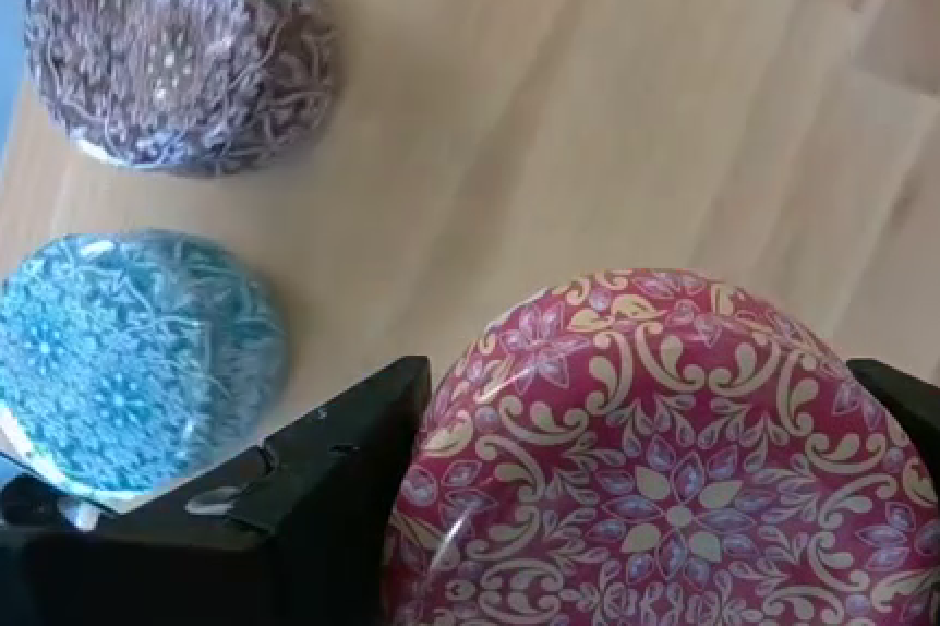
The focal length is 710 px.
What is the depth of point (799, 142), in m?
0.30
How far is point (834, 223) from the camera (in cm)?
30.3
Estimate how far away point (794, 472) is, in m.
0.07
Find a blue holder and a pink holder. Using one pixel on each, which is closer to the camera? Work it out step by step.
Blue holder: at (129, 358), depth ~ 15.5 cm
Pink holder: at (668, 476), depth ~ 7.0 cm
Comparison: 7.0 < 15.5
Closer: pink holder
